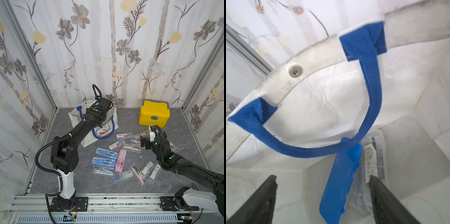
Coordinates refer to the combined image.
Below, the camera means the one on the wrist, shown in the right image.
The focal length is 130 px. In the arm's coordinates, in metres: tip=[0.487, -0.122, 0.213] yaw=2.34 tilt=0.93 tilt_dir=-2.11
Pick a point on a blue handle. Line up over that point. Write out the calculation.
Blue handle: pixel (371, 92)
Going straight down, the gripper lands at: (351, 175)
Error right in the image ≈ 0.048 m
Error up in the image ≈ 0.087 m
Image right, in the arm's axes = (cos(yaw), sin(yaw)) = (cos(2.34), sin(2.34)) = (-0.696, 0.718)
Image up, in the arm's axes = (-sin(yaw), cos(yaw)) = (-0.718, -0.696)
Move = error right × image right + error up × image up = 0.048 × (-0.696, 0.718) + 0.087 × (-0.718, -0.696) = (-0.096, -0.026) m
New position = tip + move = (0.487, -0.122) + (-0.096, -0.026) = (0.391, -0.148) m
Length of the move = √((-0.096)² + (-0.026)²) = 0.099 m
Lined up to begin with (within 0.02 m)? 0.099 ≥ 0.02, so no
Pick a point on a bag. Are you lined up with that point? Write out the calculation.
Bag: pixel (334, 100)
Going straight down, the gripper lands at: (351, 175)
Error right in the image ≈ -0.003 m
Error up in the image ≈ 0.099 m
Image right, in the arm's axes = (cos(yaw), sin(yaw)) = (cos(2.34), sin(2.34)) = (-0.696, 0.718)
Image up, in the arm's axes = (-sin(yaw), cos(yaw)) = (-0.718, -0.696)
Move = error right × image right + error up × image up = -0.003 × (-0.696, 0.718) + 0.099 × (-0.718, -0.696) = (-0.069, -0.071) m
New position = tip + move = (0.487, -0.122) + (-0.069, -0.071) = (0.418, -0.193) m
Length of the move = √((-0.069)² + (-0.071)²) = 0.099 m
Lined up (within 0.02 m)? 0.099 ≥ 0.02, so no
